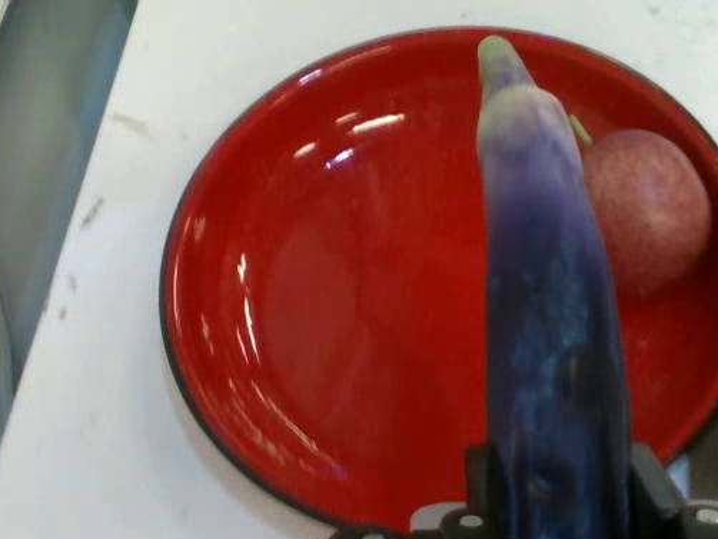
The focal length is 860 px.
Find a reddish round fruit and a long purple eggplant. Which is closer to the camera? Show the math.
Reddish round fruit: pixel (647, 192), depth ≈ 33.2 cm
Long purple eggplant: pixel (558, 396), depth ≈ 15.6 cm
Depths: 15.6 < 33.2
Closer to the camera: long purple eggplant
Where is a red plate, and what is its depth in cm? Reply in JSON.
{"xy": [322, 270], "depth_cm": 39.5}
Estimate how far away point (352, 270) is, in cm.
39.4
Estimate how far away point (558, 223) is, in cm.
16.7
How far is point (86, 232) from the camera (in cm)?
41.5
